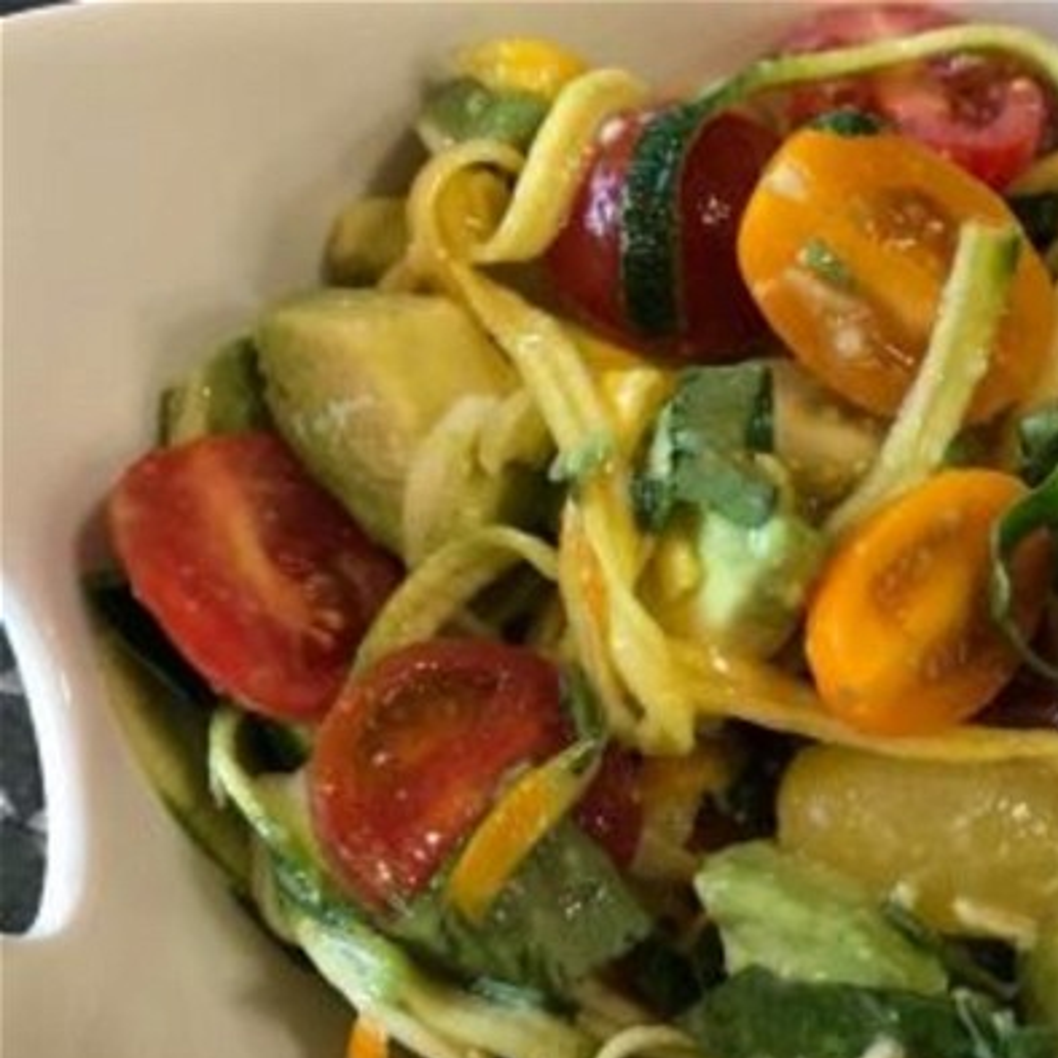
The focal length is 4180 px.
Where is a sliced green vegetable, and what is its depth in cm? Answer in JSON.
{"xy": [852, 1024], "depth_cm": 35.0}
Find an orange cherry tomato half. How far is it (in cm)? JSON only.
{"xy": [879, 264], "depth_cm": 37.4}
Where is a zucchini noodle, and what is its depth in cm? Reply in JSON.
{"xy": [959, 742], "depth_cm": 36.1}
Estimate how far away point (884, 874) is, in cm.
35.8
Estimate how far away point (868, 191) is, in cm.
37.7
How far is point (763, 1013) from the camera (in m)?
0.35
